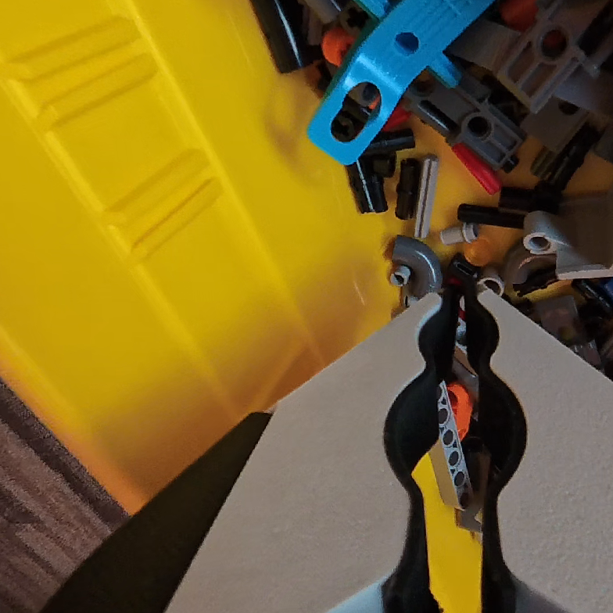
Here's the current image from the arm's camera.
What's the depth of pixel (284, 196) in this frame in cm? No need to be exact.
Approx. 15 cm

Distance between pixel (466, 521) and pixel (59, 162) please
(Unit: cm) No need to be exact.
Approx. 16 cm

Seen from the camera, which is farther off, pixel (59, 162) or pixel (466, 521)?
Pixel (466, 521)

What's the straight distance from pixel (284, 196) over to pixel (453, 395) in cm? No need to be exact.
Approx. 7 cm

If I'm looking through this camera, how far away is pixel (453, 395) in cm? No need to be exact.
Approx. 18 cm

